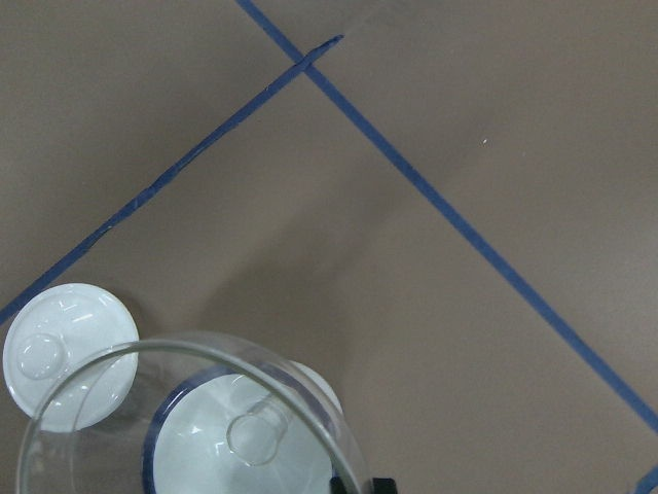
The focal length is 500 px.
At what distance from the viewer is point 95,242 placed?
36.6 cm

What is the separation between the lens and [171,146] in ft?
1.23

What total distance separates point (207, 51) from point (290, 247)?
0.544 feet

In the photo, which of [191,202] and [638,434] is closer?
[638,434]

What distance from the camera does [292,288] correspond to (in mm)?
352

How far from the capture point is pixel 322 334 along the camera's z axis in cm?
34.4

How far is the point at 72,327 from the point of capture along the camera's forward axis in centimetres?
33.4

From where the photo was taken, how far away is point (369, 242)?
352mm

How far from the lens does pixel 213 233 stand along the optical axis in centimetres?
36.3

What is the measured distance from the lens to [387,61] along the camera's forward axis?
0.37 meters

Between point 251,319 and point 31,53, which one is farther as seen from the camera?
point 31,53

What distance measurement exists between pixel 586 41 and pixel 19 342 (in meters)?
0.45

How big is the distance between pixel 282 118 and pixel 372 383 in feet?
0.65

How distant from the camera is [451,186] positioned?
13.84 inches

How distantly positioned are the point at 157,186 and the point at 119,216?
0.114 feet

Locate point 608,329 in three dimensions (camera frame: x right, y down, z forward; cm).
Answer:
(15.5, 5.5, 33.1)

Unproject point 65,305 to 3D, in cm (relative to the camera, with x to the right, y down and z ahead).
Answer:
(-20.7, 3.9, 33.6)

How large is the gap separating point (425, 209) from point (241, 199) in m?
0.13

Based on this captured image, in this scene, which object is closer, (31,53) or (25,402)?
(25,402)

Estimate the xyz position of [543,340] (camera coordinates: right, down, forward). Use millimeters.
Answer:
(113, 62, 334)

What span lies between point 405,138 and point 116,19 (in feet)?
0.82
